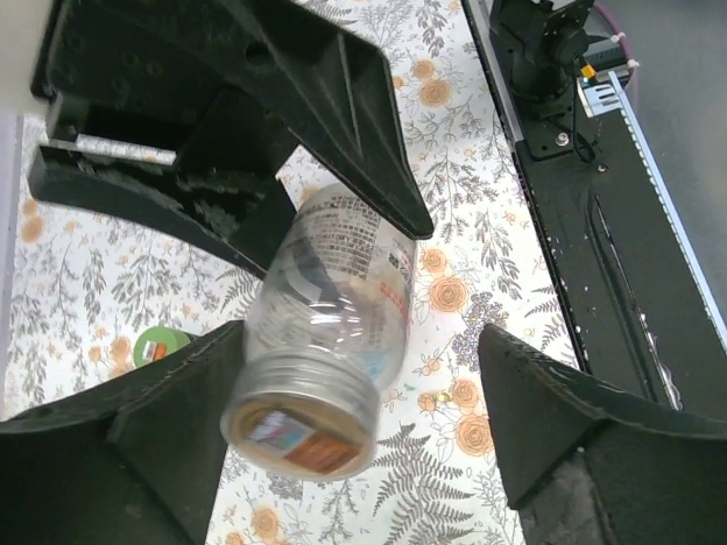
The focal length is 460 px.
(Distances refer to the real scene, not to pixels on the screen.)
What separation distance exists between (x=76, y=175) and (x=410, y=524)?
42.5 cm

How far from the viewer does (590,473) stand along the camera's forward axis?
76mm

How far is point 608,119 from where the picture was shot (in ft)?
1.65

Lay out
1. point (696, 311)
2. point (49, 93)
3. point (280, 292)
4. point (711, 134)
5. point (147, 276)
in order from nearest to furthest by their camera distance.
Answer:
point (280, 292)
point (49, 93)
point (696, 311)
point (711, 134)
point (147, 276)

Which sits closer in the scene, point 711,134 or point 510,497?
point 510,497

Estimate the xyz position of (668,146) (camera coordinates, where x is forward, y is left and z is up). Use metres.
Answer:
(0.482, -0.327, 0.136)

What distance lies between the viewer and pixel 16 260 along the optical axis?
2.161 feet

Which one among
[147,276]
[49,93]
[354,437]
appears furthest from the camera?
[147,276]

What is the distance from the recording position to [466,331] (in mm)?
480

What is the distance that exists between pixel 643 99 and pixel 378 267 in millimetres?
516

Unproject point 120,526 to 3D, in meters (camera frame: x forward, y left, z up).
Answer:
(0.077, 0.041, -0.043)

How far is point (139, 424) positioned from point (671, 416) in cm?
9.3

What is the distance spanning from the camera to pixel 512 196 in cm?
51.0

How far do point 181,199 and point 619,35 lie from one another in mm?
563

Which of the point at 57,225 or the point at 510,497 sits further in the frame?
the point at 57,225

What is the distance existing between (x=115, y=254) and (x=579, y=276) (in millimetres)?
582

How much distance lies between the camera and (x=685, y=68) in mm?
501

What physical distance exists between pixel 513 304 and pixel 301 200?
0.928ft

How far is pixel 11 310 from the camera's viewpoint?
0.63m

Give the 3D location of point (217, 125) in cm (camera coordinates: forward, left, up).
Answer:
(18.0, 5.8, 5.8)

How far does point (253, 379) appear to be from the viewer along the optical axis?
0.357ft

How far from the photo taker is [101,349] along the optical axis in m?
0.58

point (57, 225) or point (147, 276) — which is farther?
point (57, 225)
